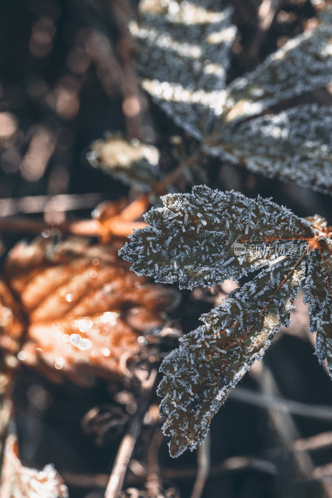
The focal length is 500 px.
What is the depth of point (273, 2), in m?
0.124
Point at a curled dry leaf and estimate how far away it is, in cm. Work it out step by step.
Pixel: (126, 160)
Edge pixels: (91, 145), (158, 173)
Span in the image = sqrt((158 - 91)^2 + (173 - 145)^2) = 73 px
True span ≈ 1.7 cm
Depth = focal length * true span / span in the image = 500 * 1.7 / 73 = 11.6 cm
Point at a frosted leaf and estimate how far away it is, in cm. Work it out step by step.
Pixel: (223, 352)
Edge pixels: (164, 432), (296, 255)
Span in the image = sqrt((296 - 164)^2 + (432 - 255)^2) = 221 px
True span ≈ 3.5 cm
Depth = focal length * true span / span in the image = 500 * 3.5 / 221 = 7.9 cm
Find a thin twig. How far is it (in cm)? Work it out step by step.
Pixel: (283, 422)
Edge pixels: (260, 362), (306, 475)
Span in the image = sqrt((306 - 260)^2 + (475 - 362)^2) = 122 px
True span ≈ 3.0 cm
Depth = focal length * true span / span in the image = 500 * 3.0 / 122 = 12.3 cm
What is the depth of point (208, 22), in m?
0.110
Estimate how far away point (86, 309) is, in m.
0.109
